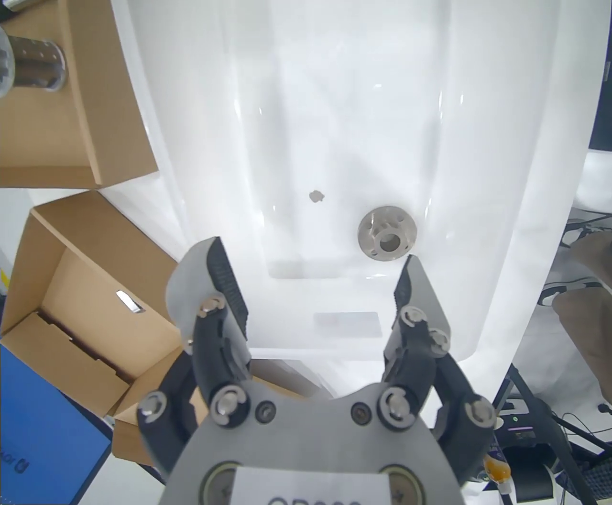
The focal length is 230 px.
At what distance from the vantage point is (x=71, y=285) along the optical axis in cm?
29.8

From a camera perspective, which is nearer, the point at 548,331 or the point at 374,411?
the point at 374,411

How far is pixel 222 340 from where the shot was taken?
8.3 cm

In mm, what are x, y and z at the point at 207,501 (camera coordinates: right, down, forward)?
(-21, 54, 46)

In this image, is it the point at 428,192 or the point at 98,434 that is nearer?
the point at 428,192

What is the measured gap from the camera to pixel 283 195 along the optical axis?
0.713ft

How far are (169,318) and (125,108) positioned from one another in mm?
189

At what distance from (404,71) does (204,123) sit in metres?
0.166

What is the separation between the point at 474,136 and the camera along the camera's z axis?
176mm

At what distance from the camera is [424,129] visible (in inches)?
7.07

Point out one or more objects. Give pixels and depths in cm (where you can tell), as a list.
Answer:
- flanged metal hub (388, 234): 20.8 cm
- small grey fleck (316, 195): 21.4 cm
- clear plastic tray (334, 120)

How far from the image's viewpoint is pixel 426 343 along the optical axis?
0.080 m

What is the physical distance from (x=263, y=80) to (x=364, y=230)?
15.2 cm

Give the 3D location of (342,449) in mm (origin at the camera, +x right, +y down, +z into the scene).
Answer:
(10, 47, 53)

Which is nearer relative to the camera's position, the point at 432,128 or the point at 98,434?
the point at 432,128

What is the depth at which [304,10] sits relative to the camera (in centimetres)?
15.2

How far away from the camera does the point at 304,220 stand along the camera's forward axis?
227 millimetres

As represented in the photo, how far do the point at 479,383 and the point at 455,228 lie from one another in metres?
0.243
